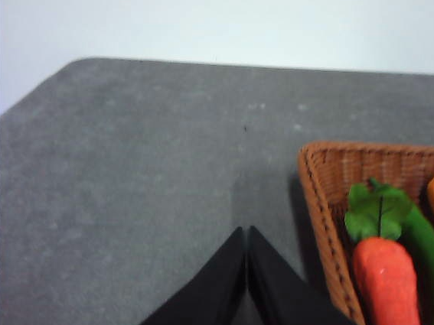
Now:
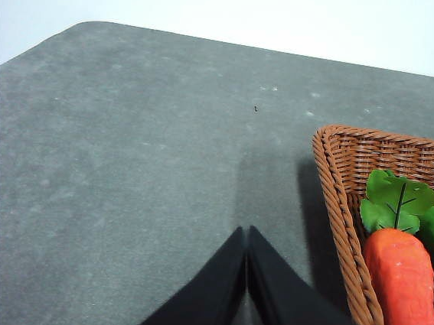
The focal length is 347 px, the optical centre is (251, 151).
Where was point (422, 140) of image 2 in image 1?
[401, 146]
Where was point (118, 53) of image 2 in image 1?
[110, 89]
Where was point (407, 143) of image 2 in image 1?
[387, 151]
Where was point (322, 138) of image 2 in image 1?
[305, 156]
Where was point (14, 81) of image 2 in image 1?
[15, 129]
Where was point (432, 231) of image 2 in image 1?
[414, 234]
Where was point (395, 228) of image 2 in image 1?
[378, 236]
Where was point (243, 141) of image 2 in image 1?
[235, 162]
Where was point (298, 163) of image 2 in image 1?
[289, 178]
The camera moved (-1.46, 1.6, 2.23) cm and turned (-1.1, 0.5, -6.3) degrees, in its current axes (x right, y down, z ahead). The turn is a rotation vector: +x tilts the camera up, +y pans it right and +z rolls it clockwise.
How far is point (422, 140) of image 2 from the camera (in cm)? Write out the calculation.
Match in image 1: (401, 146)
Lens distortion: small
Without the rotation = (401, 146) rotated by (1.1, -0.5, 6.3) degrees = (397, 156)
Shift in x = 397 − 422 = -25 px
Pixels from centre = 397 − 251 = 146 px
Depth = (focal length × move right − pixels from centre × move ahead) / shift = (347 × (-1.46) − 146 × 2.23) / (-25) = (-506.62 − 325.58) / (-25) = -832.2 / (-25) = 33.3 cm
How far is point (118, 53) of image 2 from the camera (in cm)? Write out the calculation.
Match in image 1: (110, 89)
Lens distortion: small
Without the rotation = (110, 89) rotated by (1.1, -0.5, 6.3) degrees = (114, 66)
Shift in y = 66 − 53 = 13 px
Pixels from centre = 66 − 151 = -85 px
Depth = (focal length × move down − pixels from centre × move ahead) / shift = (347 × 1.6 − (-85) × 2.23) / 13 = (555.2 − (-189.55)) / 13 = 744.75 / 13 = 57.3 cm
